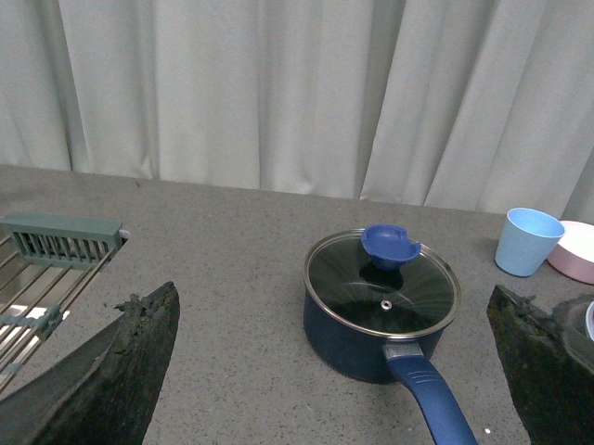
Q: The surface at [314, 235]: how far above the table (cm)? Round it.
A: 0
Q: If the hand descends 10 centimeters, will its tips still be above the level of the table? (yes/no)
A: yes
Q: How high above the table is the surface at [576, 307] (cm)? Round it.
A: 0
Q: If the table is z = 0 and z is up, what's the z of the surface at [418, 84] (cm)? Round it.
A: 23
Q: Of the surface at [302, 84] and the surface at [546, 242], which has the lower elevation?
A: surface at [546, 242]
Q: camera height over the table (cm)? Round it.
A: 35
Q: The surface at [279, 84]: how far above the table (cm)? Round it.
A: 20
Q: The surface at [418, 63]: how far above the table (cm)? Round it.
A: 26
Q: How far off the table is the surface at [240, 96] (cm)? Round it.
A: 18
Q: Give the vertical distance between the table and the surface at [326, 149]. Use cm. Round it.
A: 10
